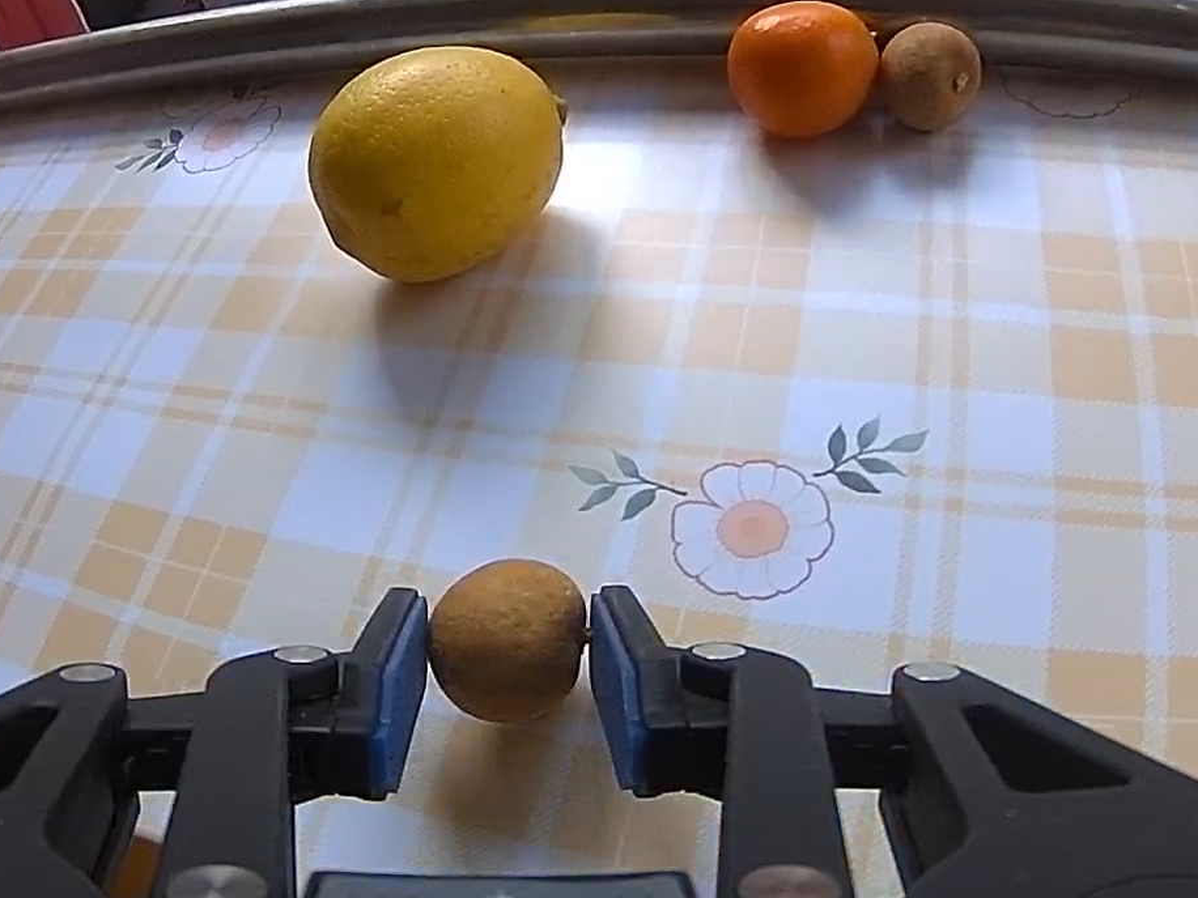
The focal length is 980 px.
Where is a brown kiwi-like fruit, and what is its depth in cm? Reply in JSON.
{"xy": [929, 75], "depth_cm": 21.7}
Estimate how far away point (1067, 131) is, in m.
0.220
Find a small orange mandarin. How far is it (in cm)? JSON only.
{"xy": [801, 68], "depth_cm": 22.6}
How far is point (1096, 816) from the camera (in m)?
0.058
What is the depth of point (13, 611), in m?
0.218
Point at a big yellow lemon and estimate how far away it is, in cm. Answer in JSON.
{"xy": [436, 160], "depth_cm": 21.1}
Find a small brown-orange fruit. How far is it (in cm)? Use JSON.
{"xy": [508, 659], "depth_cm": 13.2}
